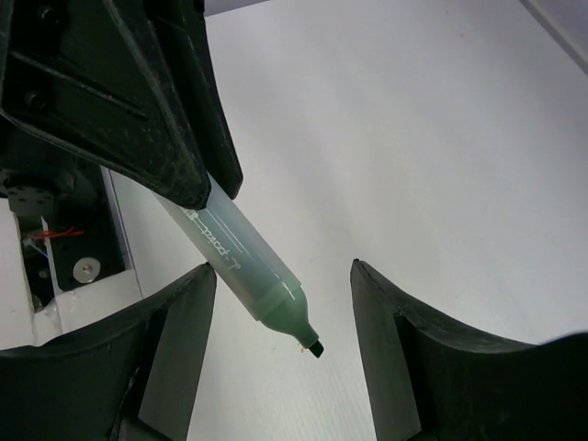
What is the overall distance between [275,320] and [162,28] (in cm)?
11.7

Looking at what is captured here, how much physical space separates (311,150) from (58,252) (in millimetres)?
323

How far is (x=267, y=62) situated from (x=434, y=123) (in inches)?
9.94

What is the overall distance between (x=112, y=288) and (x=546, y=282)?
492 mm

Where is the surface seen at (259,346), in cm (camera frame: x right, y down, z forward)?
(-3.8, 13.0, 38.2)

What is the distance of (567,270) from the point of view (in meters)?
0.42

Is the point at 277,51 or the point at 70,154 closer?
the point at 70,154

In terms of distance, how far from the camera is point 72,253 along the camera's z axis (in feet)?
1.33

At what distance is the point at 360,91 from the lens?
0.51 m

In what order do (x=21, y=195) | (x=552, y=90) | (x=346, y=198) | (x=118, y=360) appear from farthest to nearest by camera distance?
(x=552, y=90), (x=346, y=198), (x=21, y=195), (x=118, y=360)

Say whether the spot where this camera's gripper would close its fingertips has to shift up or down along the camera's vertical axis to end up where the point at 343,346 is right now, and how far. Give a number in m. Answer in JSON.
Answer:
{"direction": "down", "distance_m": 0.112}

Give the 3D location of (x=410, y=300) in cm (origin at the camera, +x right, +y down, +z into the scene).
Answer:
(3.2, 2.2, 10.1)

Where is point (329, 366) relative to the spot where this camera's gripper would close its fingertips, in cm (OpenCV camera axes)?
(4.0, 13.0, 22.8)

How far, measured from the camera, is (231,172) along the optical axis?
5.69 inches

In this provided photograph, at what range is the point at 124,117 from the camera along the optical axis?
12.9 cm

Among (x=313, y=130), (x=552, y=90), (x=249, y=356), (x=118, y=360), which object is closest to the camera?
(x=118, y=360)

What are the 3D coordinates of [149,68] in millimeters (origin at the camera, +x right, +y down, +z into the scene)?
(-48, -51, 119)

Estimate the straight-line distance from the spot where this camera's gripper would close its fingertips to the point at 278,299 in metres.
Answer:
0.02

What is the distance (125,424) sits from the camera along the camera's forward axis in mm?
71

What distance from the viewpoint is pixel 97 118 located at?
13.2 cm

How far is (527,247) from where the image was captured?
0.43 metres

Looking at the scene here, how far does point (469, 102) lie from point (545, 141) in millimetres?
114

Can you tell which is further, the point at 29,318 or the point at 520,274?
the point at 520,274

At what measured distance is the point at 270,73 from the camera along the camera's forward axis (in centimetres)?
52.1

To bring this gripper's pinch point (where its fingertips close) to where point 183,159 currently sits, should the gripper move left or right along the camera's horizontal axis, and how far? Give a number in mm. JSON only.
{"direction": "left", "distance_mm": 34}

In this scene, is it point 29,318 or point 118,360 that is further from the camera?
point 29,318

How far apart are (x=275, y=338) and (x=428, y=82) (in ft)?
1.37
